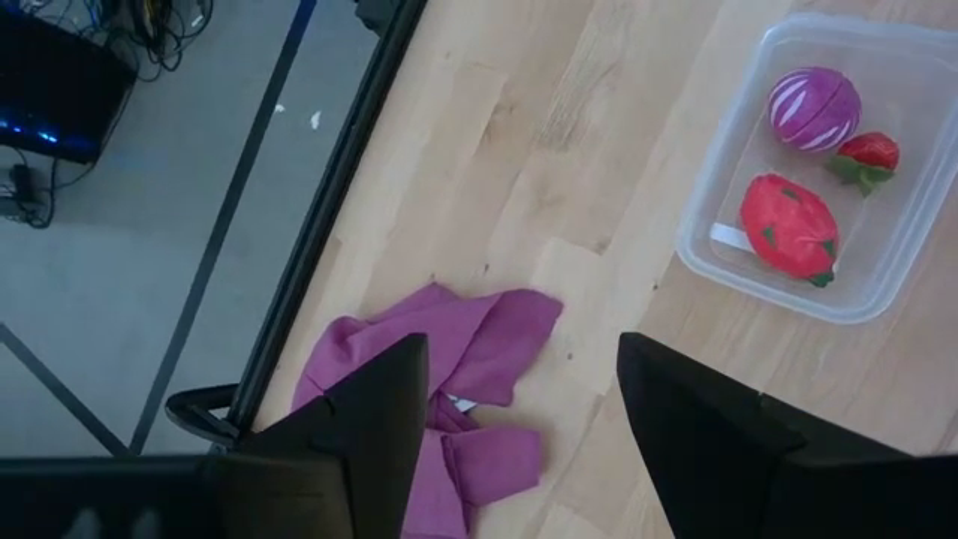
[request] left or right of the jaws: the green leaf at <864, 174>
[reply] Right.
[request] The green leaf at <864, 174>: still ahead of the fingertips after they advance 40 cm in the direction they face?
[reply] Nope.
